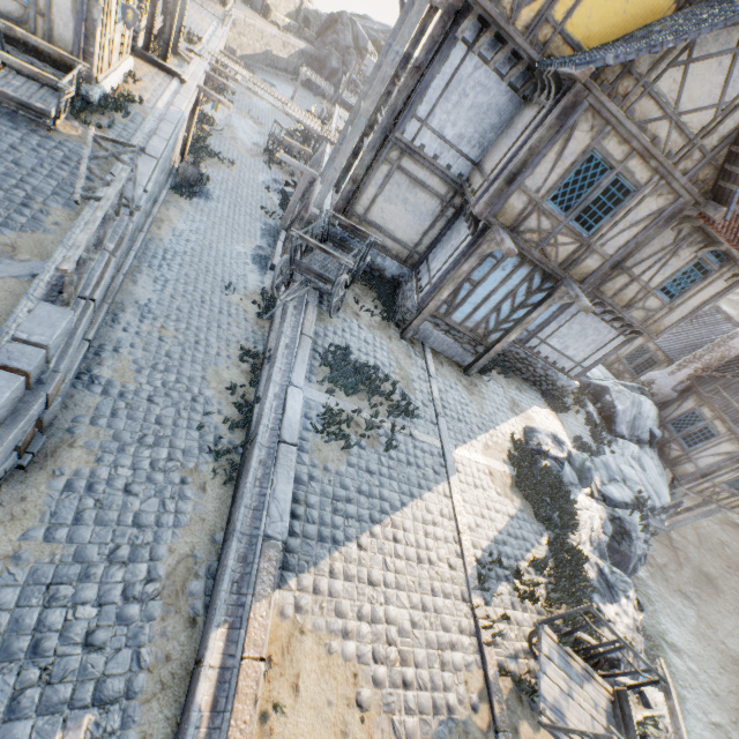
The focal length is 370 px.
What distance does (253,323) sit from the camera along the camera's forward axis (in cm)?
1107

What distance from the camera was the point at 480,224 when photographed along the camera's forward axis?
32.4 feet

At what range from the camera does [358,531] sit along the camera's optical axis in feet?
20.9

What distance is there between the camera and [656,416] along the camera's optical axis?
18.0m

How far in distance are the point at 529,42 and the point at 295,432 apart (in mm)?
9921

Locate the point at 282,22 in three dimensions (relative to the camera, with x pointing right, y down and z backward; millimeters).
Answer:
(-9076, -36125, -38469)

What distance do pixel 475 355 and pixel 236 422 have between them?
790cm

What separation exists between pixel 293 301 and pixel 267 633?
7029mm

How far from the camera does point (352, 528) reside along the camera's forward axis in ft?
20.9

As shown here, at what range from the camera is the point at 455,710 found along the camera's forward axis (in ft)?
17.7

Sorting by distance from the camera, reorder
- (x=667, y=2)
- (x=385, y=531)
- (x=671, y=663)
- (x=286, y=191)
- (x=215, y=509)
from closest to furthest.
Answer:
(x=215, y=509), (x=385, y=531), (x=667, y=2), (x=286, y=191), (x=671, y=663)

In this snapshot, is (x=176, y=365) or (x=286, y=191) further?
(x=286, y=191)

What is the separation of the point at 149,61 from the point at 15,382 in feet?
51.8

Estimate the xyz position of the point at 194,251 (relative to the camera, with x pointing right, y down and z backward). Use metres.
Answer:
(-5.98, -4.05, -12.63)

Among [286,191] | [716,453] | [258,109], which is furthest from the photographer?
[258,109]

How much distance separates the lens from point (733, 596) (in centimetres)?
2891

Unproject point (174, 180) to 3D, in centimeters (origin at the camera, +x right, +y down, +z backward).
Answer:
(-839, -814, -1594)

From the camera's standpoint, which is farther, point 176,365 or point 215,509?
point 176,365

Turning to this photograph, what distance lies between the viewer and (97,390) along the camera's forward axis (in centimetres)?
670

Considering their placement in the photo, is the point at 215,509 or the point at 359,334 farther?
the point at 359,334

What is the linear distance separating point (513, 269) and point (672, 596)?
32018mm

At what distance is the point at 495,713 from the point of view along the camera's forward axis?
5.64 metres

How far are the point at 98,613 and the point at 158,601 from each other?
0.64m
